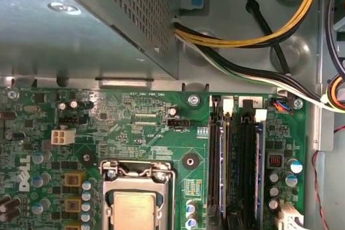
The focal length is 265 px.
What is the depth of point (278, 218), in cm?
17.0
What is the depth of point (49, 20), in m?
0.07
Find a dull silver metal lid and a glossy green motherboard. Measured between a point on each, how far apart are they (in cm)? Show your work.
Dull silver metal lid: at (133, 213), depth ≈ 18.2 cm
Glossy green motherboard: at (149, 123), depth ≈ 18.7 cm
Gap in the image plane ≈ 6.3 cm
Depth gap = 18.7 − 18.2 = 0.5 cm
Distance = √(gap in the image plane² + depth gap²) = √(6.3² + 0.5²) = 6.3 cm
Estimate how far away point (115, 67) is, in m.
0.14
